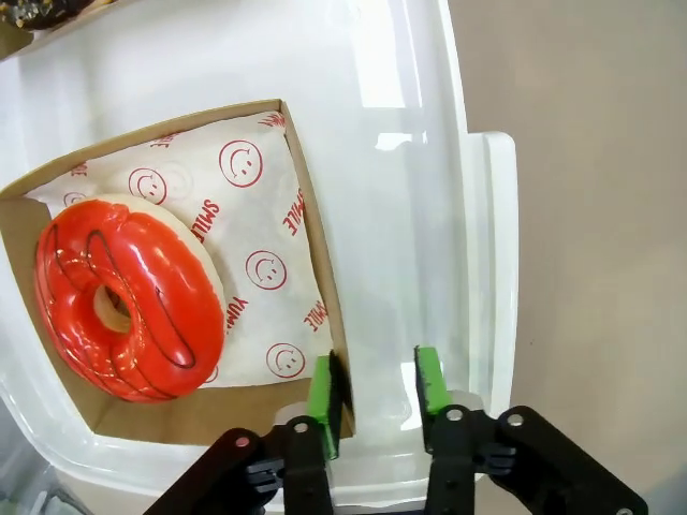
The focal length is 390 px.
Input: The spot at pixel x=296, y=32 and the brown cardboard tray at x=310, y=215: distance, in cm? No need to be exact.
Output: 7 centimeters
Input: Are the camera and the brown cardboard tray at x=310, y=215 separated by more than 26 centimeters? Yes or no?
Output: no
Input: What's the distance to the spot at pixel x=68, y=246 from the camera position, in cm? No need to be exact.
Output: 12 centimeters
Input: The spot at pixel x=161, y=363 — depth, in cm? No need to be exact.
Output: 14 centimeters
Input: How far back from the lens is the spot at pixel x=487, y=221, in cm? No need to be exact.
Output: 13 centimeters
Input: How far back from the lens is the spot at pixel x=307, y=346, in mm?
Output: 166 millimeters
